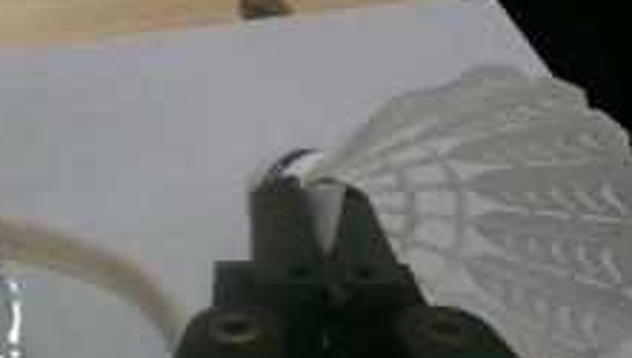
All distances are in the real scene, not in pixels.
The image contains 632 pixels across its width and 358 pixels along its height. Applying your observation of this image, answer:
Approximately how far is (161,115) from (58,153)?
6.7cm

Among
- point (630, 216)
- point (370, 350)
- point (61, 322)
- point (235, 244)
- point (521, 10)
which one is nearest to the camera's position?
point (370, 350)

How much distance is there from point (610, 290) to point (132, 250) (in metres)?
0.227

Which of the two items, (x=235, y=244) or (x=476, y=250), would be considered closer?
(x=476, y=250)

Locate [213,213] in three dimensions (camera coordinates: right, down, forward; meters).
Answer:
(-0.059, 0.019, 0.348)

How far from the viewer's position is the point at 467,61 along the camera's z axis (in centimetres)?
54.1

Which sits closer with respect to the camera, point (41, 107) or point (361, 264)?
point (361, 264)

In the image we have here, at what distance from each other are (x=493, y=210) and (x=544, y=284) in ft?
0.076

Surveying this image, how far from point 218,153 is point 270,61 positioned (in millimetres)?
90

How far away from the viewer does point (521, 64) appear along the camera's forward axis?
1.892 ft

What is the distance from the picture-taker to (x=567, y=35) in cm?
102.2

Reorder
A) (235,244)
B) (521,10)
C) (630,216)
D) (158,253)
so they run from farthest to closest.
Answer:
(521,10) > (235,244) > (158,253) > (630,216)

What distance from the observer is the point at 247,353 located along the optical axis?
0.222 ft

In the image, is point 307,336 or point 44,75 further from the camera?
point 44,75

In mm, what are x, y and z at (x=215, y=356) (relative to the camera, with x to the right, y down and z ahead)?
(-11, 19, 67)

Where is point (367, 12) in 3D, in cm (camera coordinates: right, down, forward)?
(4.0, -13.2, 50.6)

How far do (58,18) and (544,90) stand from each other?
328mm

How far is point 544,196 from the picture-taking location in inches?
6.65

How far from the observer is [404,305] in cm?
8.1

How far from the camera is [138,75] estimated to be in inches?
14.45

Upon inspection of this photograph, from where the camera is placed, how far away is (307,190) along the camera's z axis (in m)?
0.127

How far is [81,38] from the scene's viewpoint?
1.272 ft
